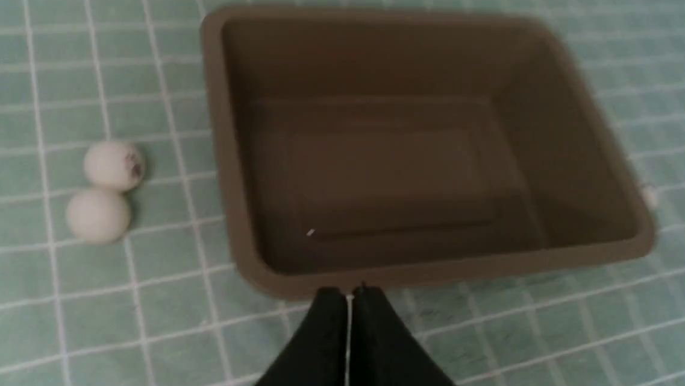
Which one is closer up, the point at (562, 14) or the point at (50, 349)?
the point at (50, 349)
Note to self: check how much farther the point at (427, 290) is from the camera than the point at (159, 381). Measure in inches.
2.9 inches
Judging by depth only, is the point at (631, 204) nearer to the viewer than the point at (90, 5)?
yes
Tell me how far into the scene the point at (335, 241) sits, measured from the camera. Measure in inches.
16.7 inches
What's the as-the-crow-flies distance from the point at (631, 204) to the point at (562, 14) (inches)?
13.0 inches
